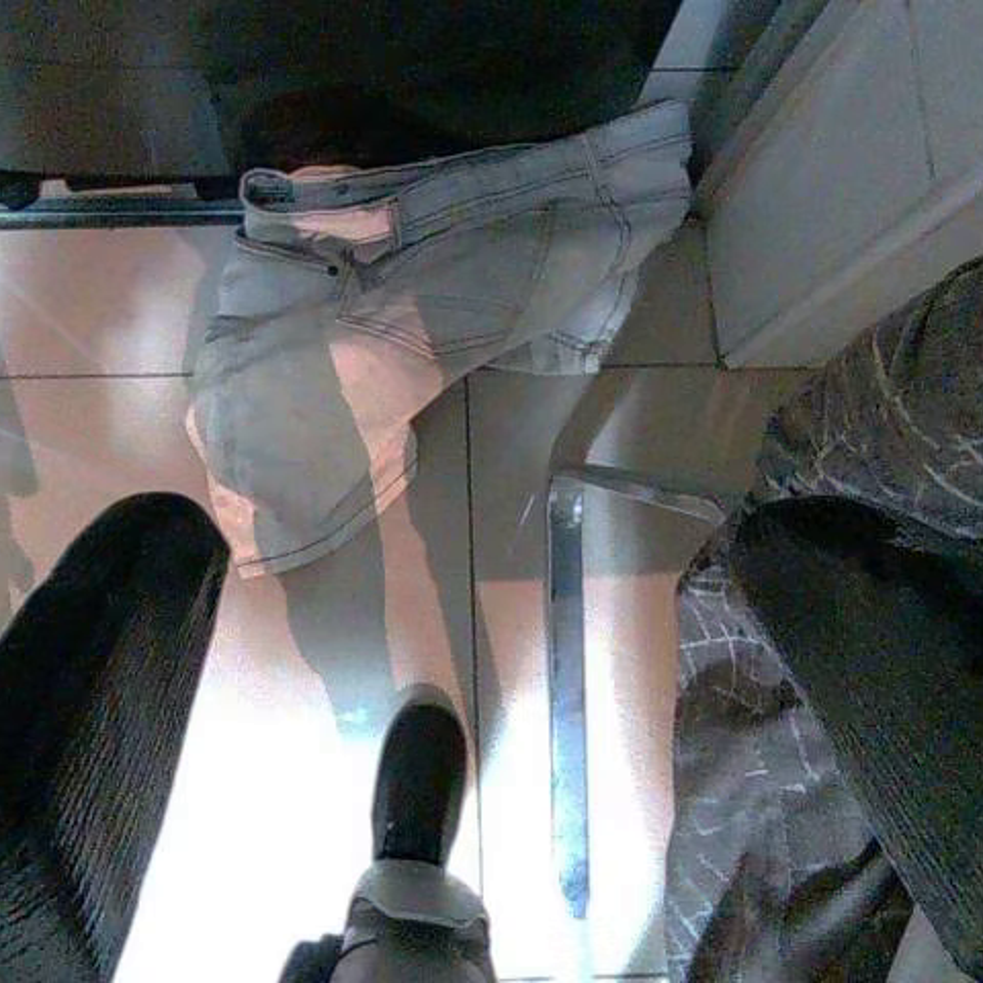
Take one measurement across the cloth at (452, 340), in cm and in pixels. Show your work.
Real size ≈ 33.3 cm
Edges: (193, 383), (627, 312)
Size in the image = sqrt((627 - 193)^2 + (383 - 312)^2) = 440 px
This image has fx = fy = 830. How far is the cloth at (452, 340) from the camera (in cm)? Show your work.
Depth = focal length * real size / size in the image = 830 * 33.3 / 440 = 62.8 cm
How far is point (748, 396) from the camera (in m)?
0.659
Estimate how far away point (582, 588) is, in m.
0.645
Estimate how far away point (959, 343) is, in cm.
18.3
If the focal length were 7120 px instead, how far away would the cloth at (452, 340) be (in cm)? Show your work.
Depth = focal length * real size / size in the image = 7120 * 33.3 / 440 = 538.9 cm
